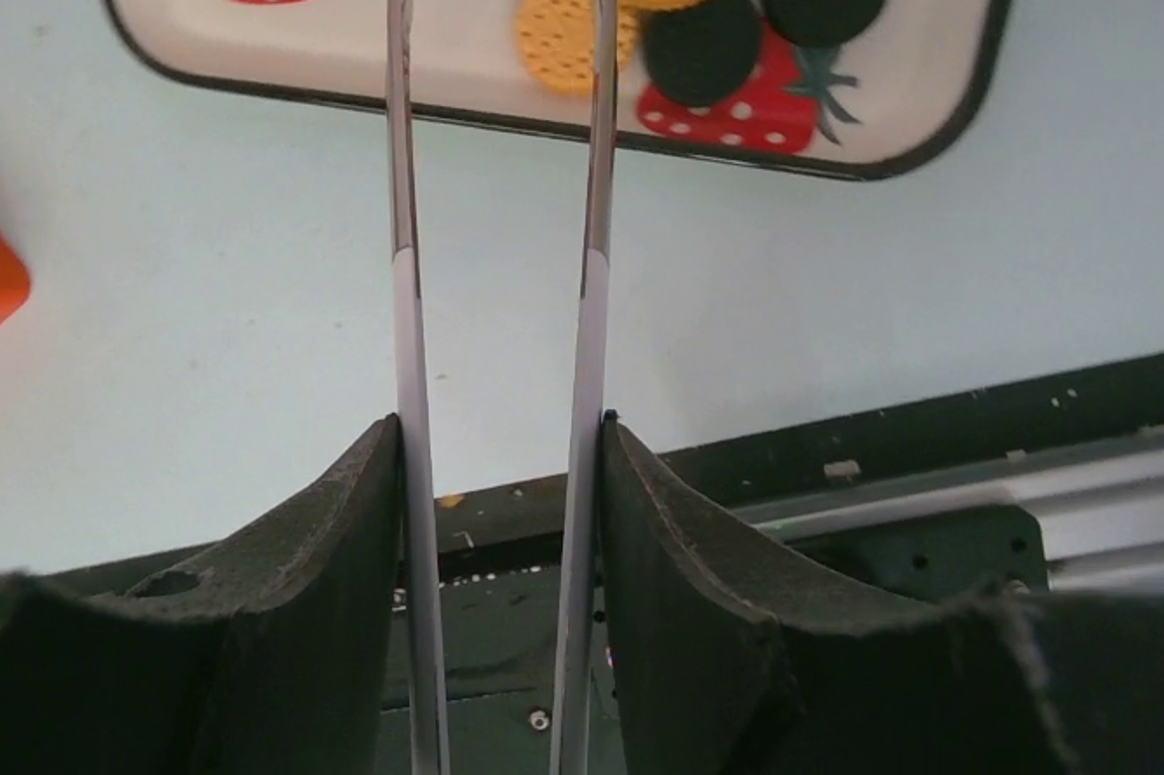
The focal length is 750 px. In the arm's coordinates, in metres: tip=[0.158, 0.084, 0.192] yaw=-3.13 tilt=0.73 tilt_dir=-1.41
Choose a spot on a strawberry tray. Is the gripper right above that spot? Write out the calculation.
Strawberry tray: at (549, 114)
Where the gripper would land: (562, 324)
Gap right in the image ≈ -0.005 m
Gap up in the image ≈ 0.088 m
Image right, in the arm's axes = (cos(yaw), sin(yaw)) = (cos(-3.13), sin(-3.13)) = (-1.000, -0.012)
Image up, in the arm's axes = (-sin(yaw), cos(yaw)) = (0.012, -1.000)
Move = gap right * image right + gap up * image up = -0.005 * (-1.000, -0.012) + 0.088 * (0.012, -1.000) = (0.006, -0.088) m
Goal = tip + move = (0.158, 0.084) + (0.006, -0.088) = (0.164, -0.004) m
Distance to move = sqrt(0.006^2 + (-0.088)^2) = 0.088 m
Lined up (within 0.02 m)? 0.088 >= 0.02, so no
